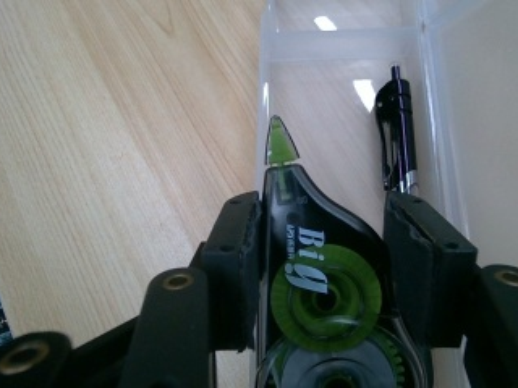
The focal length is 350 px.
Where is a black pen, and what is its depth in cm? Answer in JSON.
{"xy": [392, 102], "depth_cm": 15.5}
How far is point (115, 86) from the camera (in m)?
0.177
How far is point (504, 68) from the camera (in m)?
0.167
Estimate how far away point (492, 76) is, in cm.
16.7
